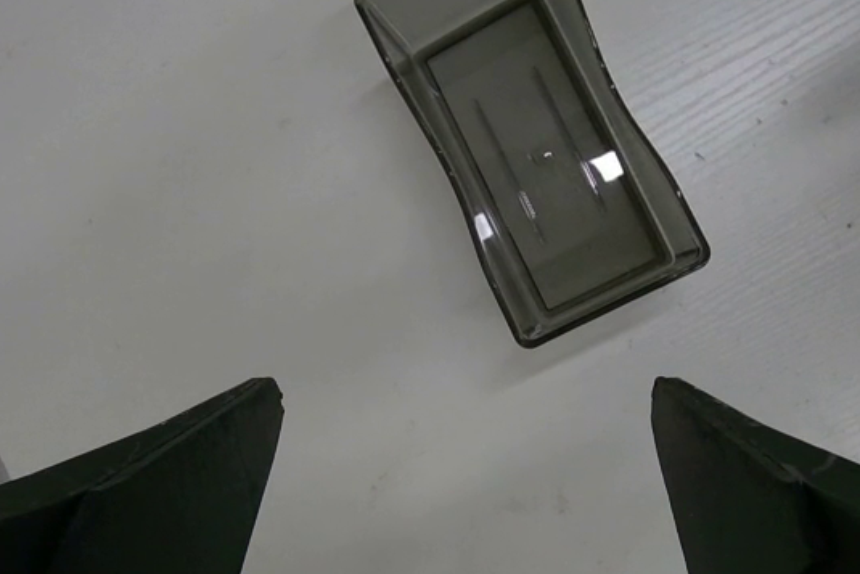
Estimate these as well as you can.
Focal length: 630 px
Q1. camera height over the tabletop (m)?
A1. 0.306 meters

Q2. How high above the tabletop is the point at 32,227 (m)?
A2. 0.000 meters

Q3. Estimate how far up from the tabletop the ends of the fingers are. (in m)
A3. 0.160 meters

